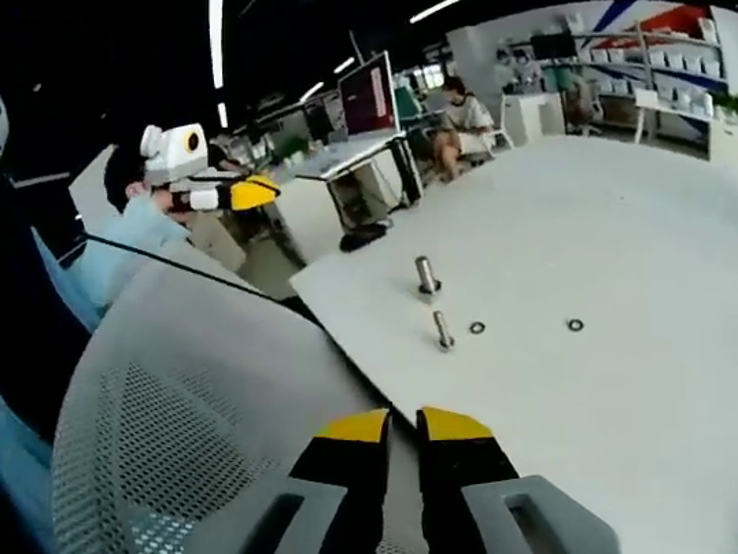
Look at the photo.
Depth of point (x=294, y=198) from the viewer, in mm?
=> 2081 mm
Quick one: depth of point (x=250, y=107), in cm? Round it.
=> 387 cm
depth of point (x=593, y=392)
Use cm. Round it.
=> 20 cm
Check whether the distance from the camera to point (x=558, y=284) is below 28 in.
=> yep
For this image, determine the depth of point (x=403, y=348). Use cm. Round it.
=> 36 cm
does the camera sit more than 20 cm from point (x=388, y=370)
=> yep
